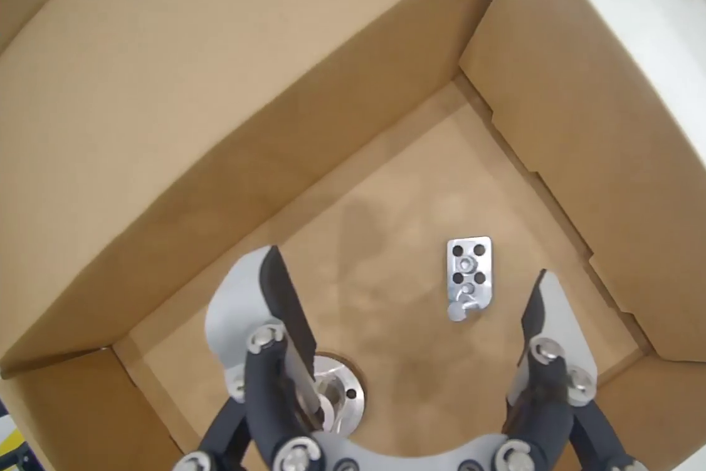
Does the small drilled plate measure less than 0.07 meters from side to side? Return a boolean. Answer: true
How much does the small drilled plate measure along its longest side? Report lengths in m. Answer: 0.047
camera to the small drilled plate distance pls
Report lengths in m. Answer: 0.187
